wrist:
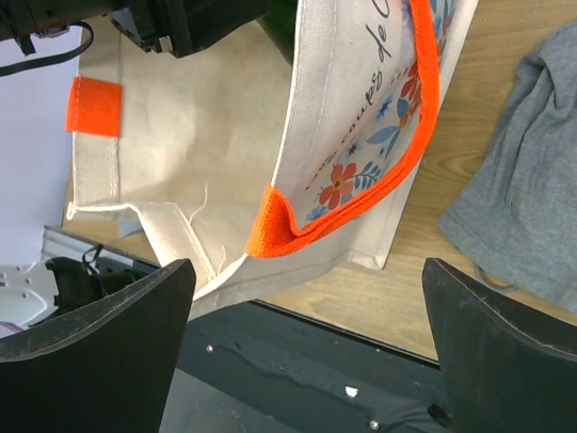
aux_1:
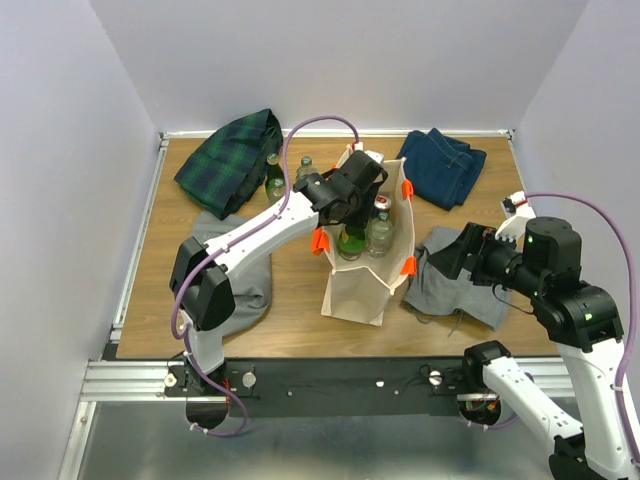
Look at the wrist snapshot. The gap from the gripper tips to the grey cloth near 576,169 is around 26 centimeters.
